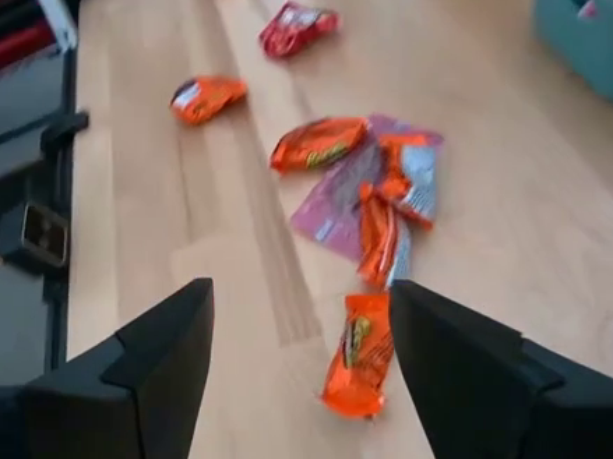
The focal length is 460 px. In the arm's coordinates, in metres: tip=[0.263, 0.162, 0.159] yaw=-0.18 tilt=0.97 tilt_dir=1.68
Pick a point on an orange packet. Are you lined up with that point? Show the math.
Orange packet: at (360, 364)
Going straight down, the gripper lands at: (402, 403)
Error right in the picture ≈ -0.015 m
Error up in the picture ≈ 0.017 m
Picture right, in the arm's axes = (cos(yaw), sin(yaw)) = (cos(-0.18), sin(-0.18)) = (0.984, -0.179)
Picture up, in the arm's axes = (-sin(yaw), cos(yaw)) = (0.179, 0.984)
Move = error right × picture right + error up × picture up = -0.015 × (0.984, -0.179) + 0.017 × (0.179, 0.984) = (-0.012, 0.019) m
Goal = tip + move = (0.263, 0.162) + (-0.012, 0.019) = (0.251, 0.181) m
Length of the move = √((-0.012)² + 0.019²) = 0.022 m
Lined up (within 0.02 m)? 0.022 ≥ 0.02, so no
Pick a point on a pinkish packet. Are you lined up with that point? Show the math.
Pinkish packet: at (326, 216)
Going straight down, the gripper lands at: (402, 403)
Error right in the picture ≈ -0.032 m
Error up in the picture ≈ 0.123 m
Picture right, in the arm's axes = (cos(yaw), sin(yaw)) = (cos(-0.18), sin(-0.18)) = (0.984, -0.179)
Picture up, in the arm's axes = (-sin(yaw), cos(yaw)) = (0.179, 0.984)
Move = error right × picture right + error up × picture up = -0.032 × (0.984, -0.179) + 0.123 × (0.179, 0.984) = (-0.009, 0.127) m
Goal = tip + move = (0.263, 0.162) + (-0.009, 0.127) = (0.254, 0.289) m
Length of the move = √((-0.009)² + 0.127²) = 0.127 m
Lined up (within 0.02 m)? 0.127 ≥ 0.02, so no
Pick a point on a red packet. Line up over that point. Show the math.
Red packet: at (302, 23)
Going straight down, the gripper lands at: (402, 403)
Error right in the picture ≈ -0.034 m
Error up in the picture ≈ 0.320 m
Picture right, in the arm's axes = (cos(yaw), sin(yaw)) = (cos(-0.18), sin(-0.18)) = (0.984, -0.179)
Picture up, in the arm's axes = (-sin(yaw), cos(yaw)) = (0.179, 0.984)
Move = error right × picture right + error up × picture up = -0.034 × (0.984, -0.179) + 0.320 × (0.179, 0.984) = (0.024, 0.321) m
Goal = tip + move = (0.263, 0.162) + (0.024, 0.321) = (0.287, 0.483) m
Length of the move = √(0.024² + 0.321²) = 0.322 m
Lined up to begin with (within 0.02 m)? 0.322 ≥ 0.02, so no
